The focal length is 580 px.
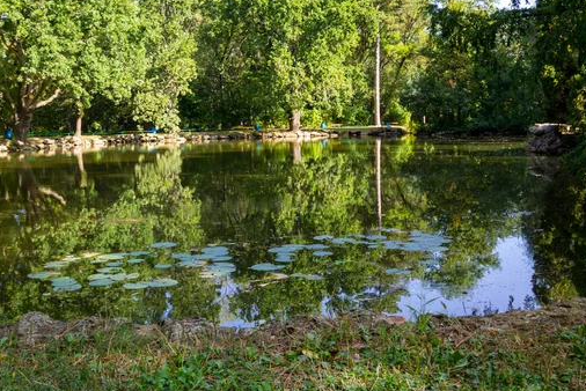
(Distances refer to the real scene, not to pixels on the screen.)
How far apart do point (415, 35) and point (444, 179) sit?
133 feet

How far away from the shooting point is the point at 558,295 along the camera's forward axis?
20.1 ft

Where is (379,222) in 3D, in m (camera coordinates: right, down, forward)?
(1.48, 0.47, 9.96)

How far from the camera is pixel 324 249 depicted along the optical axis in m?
7.99

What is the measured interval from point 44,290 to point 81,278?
0.47m

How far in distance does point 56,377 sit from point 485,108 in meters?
38.5

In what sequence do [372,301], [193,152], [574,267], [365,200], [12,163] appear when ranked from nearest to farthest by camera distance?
[372,301]
[574,267]
[365,200]
[12,163]
[193,152]

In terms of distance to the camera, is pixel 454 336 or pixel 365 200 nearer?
pixel 454 336

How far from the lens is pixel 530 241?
857 centimetres

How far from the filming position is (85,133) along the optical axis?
153ft

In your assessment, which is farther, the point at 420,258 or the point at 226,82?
the point at 226,82

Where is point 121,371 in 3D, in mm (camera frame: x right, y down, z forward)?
(-1080, 1109, 3715)

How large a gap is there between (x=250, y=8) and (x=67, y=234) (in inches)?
1347

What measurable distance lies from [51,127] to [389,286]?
46972 millimetres

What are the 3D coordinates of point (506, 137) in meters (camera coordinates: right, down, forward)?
(13.66, -3.74, 36.76)

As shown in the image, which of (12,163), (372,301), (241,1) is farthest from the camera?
(241,1)

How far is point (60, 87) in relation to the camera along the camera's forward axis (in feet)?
107

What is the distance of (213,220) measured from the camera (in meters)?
10.5

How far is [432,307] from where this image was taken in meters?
5.80

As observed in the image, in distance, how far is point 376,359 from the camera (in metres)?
3.87

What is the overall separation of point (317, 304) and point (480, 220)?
5.30 metres

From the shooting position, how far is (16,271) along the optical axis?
24.2ft
